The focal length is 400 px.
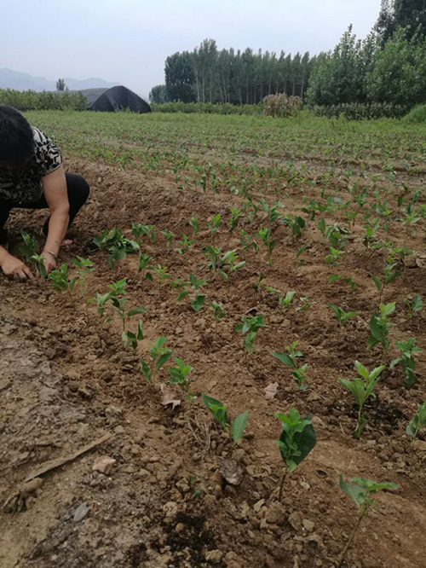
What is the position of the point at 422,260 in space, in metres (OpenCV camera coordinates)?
(1.50, -0.17, 2.88)

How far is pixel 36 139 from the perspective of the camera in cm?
282

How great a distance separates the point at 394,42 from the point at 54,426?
27936 mm

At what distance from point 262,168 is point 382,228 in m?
2.61

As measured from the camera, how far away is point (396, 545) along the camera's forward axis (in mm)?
1221

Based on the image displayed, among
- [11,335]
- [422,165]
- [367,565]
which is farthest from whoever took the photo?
[422,165]

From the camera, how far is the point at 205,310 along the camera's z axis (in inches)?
99.3

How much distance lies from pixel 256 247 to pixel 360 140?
8.05 metres

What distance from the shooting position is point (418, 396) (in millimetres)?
1849

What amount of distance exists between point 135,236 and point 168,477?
2.23 meters

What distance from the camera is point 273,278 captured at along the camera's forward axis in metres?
2.91

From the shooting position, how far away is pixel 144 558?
114 cm

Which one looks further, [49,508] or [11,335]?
[11,335]

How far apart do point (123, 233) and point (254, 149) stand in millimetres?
5299

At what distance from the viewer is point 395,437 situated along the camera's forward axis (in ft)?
5.38

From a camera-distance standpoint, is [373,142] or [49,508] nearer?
[49,508]

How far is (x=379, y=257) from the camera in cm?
305

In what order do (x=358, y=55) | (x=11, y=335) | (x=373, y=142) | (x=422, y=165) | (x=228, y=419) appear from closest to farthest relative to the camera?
(x=228, y=419) → (x=11, y=335) → (x=422, y=165) → (x=373, y=142) → (x=358, y=55)

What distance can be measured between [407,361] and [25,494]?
1596 mm

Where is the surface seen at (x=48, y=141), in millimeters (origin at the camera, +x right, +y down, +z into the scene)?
(-1218, -1060, 2980)

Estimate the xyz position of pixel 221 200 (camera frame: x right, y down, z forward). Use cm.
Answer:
(9, -90, 436)

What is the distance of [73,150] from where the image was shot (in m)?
8.06
